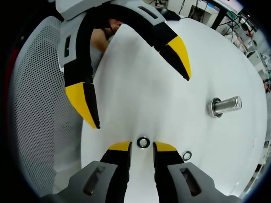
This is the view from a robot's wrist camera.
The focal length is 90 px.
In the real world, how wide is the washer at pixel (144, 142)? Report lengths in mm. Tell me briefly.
Looks like 18 millimeters.
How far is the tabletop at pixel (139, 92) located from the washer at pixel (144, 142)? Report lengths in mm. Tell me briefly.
Just about 72 millimeters.
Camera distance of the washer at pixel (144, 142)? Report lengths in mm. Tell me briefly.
Estimated at 118 millimeters.
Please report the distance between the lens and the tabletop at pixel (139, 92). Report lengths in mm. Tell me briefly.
The depth is 132 millimeters.
